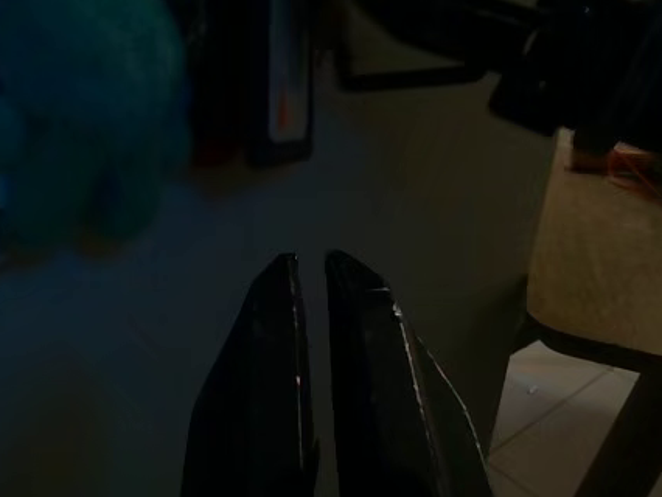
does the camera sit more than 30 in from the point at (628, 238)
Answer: nope
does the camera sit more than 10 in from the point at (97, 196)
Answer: nope
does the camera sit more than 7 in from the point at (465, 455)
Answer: nope
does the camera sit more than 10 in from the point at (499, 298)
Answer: yep
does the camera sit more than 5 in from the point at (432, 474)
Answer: nope
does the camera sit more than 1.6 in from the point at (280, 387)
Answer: yep
